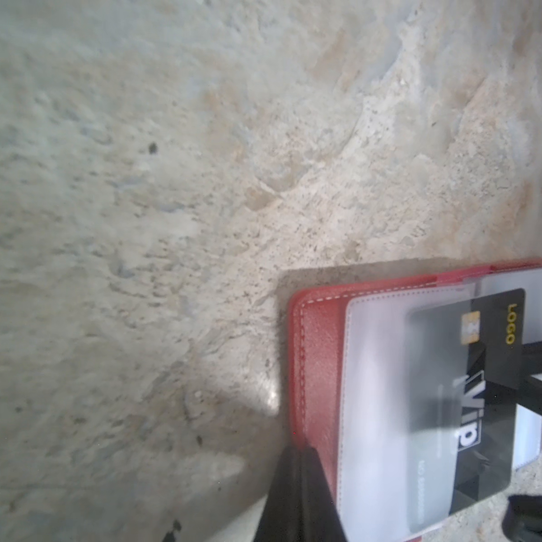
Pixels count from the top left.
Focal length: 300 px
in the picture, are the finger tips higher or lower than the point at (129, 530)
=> Higher
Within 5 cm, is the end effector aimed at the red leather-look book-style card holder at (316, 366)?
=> Yes
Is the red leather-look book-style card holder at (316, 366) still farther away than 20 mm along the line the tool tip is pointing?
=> No
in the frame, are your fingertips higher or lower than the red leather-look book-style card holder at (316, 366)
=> Lower
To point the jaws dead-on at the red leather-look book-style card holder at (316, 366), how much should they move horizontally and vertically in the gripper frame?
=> 0.7 cm to the right / 2.7 cm up
